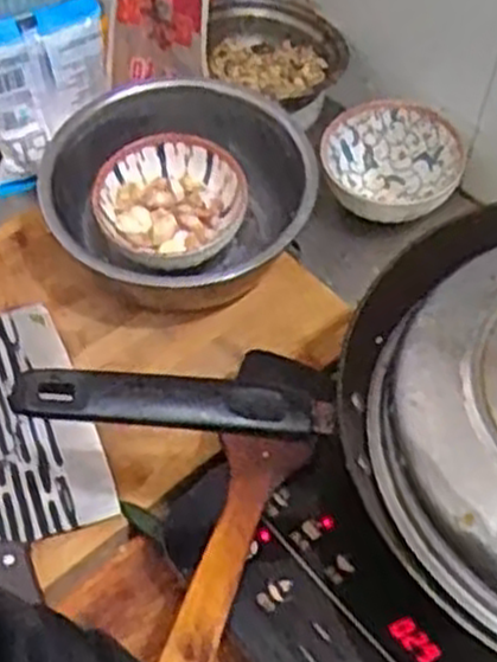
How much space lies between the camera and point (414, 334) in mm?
551

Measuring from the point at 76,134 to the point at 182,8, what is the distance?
129 mm

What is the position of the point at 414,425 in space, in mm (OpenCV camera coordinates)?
(89, 51, 507)

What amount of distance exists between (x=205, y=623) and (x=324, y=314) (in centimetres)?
26.1

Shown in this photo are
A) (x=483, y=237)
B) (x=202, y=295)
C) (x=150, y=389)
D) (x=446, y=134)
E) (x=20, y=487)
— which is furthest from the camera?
(x=446, y=134)

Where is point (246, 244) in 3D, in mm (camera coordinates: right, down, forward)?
(-2, -72, 779)

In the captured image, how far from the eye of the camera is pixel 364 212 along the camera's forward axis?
766mm

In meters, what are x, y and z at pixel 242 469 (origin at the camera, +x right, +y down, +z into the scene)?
(-0.004, 0.087, 0.594)

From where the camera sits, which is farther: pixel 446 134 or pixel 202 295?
pixel 446 134

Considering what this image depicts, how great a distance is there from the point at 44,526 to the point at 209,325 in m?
0.199

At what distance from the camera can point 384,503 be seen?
51.8cm

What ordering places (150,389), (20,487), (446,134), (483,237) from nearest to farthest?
(150,389), (483,237), (20,487), (446,134)

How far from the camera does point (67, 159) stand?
0.750m

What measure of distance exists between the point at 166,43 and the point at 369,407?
38.7 cm

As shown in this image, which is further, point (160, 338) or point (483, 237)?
point (160, 338)

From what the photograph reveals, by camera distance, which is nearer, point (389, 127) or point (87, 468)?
point (87, 468)

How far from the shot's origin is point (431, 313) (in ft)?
1.814

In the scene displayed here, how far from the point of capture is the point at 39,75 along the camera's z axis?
755 mm

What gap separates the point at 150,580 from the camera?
616 mm

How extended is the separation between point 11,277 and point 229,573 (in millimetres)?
324

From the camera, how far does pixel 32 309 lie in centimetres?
72.0

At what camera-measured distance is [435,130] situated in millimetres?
805

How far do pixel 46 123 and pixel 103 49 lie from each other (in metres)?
0.080
